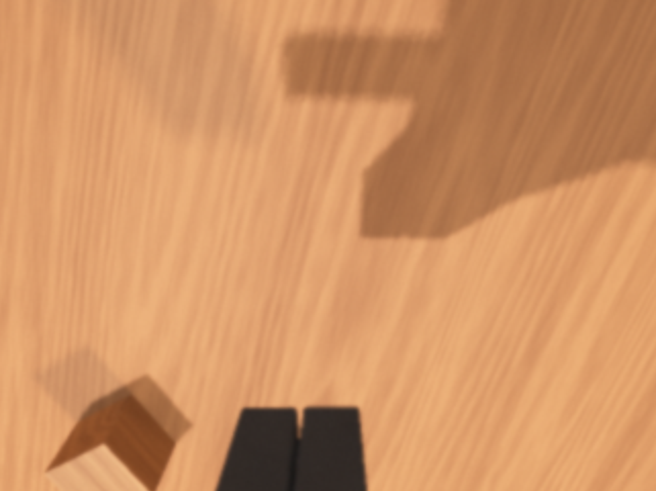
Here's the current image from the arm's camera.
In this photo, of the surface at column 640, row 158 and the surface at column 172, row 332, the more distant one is the surface at column 172, row 332.
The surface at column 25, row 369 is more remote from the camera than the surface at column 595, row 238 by 1 in.
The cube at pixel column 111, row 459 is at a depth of 6 in.
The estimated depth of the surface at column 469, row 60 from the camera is 5 in.
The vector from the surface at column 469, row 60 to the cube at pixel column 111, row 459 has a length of 4 in.
